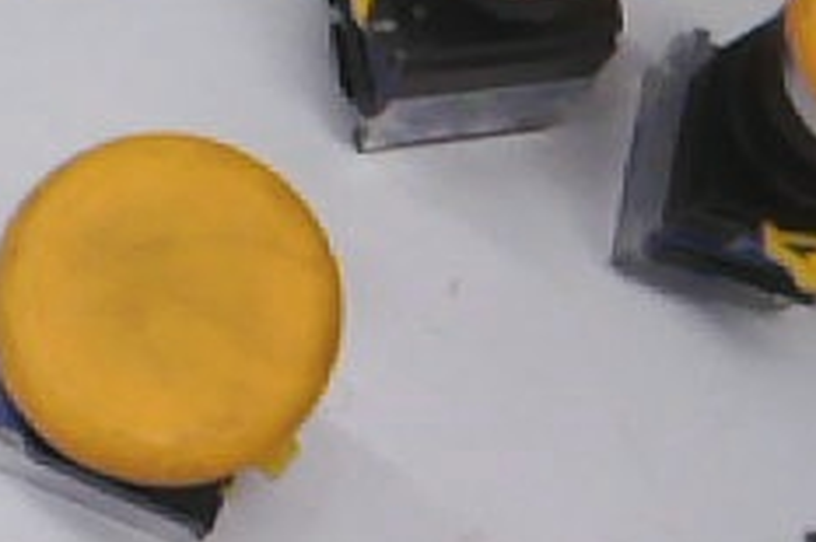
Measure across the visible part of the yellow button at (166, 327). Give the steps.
Physical span ~ 3.9 cm
Opposite edges: (166, 134), (166, 484)
Span in pixels = 484 - 134 = 350 px
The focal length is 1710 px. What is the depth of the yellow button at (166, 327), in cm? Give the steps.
Distance from the camera = focal length * physical span / span in pixels = 1710 * 3.9 / 350 = 19.1 cm
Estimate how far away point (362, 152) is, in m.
0.269
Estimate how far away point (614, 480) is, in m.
0.261
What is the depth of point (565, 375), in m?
0.265
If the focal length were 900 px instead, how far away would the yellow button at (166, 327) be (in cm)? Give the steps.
Distance from the camera = focal length * physical span / span in pixels = 900 * 3.9 / 350 = 10.0 cm
